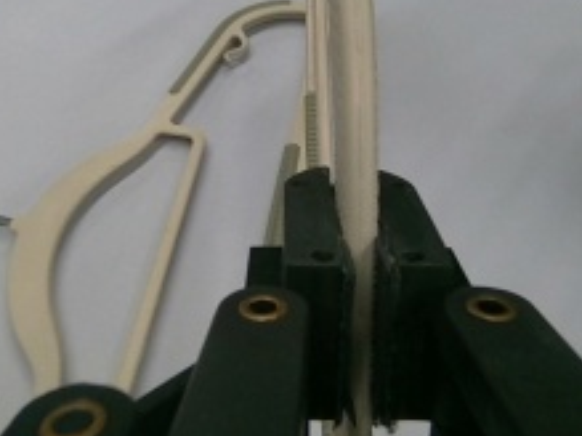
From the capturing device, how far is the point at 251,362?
0.209ft

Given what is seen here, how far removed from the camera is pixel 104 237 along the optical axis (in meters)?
0.27

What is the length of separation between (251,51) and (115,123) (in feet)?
0.34

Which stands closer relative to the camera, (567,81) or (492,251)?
(492,251)

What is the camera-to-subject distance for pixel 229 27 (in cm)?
36.5

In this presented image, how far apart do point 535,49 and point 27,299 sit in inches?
13.70

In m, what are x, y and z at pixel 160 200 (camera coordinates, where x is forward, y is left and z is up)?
(0.285, 0.065, 0.009)

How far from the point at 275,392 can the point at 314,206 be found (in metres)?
0.04

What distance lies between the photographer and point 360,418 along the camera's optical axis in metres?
0.09

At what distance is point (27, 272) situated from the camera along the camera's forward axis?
0.829ft

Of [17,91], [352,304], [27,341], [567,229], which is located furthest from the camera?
[17,91]

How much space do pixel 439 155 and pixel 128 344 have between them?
0.627ft

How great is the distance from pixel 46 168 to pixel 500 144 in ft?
0.82

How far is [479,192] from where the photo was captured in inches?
12.03

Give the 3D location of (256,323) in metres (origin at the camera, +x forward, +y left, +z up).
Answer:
(0.071, 0.004, -0.013)

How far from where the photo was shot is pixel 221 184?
29.4cm

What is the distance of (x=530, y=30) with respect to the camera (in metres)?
0.40

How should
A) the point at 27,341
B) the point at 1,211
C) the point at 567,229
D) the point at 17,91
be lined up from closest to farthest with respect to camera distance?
the point at 27,341 < the point at 1,211 < the point at 567,229 < the point at 17,91

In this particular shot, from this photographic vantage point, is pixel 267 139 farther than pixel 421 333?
Yes

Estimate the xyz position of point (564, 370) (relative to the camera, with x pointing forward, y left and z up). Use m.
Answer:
(0.062, -0.029, -0.016)

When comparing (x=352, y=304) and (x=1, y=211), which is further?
(x=1, y=211)

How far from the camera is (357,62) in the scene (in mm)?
80

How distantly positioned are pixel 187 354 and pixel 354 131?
177mm
